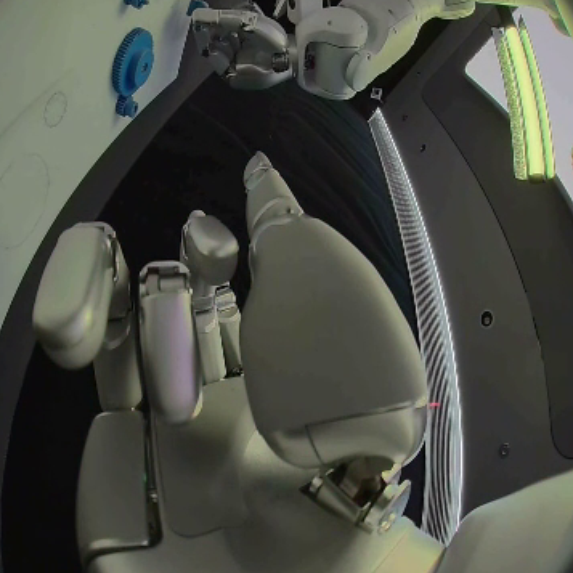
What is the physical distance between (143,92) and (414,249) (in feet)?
5.944

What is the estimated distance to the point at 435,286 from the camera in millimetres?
1315

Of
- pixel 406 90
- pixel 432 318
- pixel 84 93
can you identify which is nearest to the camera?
pixel 84 93

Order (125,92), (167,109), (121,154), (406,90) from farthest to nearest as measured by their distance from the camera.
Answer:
(406,90), (167,109), (121,154), (125,92)

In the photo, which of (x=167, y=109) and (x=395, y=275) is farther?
(x=395, y=275)

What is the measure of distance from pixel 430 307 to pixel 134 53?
164.7 cm

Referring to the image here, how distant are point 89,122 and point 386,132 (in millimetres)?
2863

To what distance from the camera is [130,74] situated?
0.425 feet

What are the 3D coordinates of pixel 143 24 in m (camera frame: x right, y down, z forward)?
(-0.138, -0.206, 0.116)

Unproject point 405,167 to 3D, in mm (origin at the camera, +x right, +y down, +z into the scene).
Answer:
(1217, -903, 1863)

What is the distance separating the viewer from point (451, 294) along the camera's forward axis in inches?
48.41

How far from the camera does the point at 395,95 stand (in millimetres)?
2245

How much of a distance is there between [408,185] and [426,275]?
78.0 cm

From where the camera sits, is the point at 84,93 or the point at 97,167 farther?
the point at 97,167

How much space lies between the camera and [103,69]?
103 mm

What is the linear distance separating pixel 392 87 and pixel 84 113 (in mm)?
3375

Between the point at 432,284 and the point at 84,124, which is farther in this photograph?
the point at 432,284

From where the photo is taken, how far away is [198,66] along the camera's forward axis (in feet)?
1.155

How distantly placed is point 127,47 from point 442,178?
209.4 cm

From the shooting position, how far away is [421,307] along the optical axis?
1.349m

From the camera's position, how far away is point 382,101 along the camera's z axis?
2.336 meters

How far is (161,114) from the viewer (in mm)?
308

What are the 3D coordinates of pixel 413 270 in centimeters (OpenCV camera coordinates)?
(96.7, -7.2, 150.7)
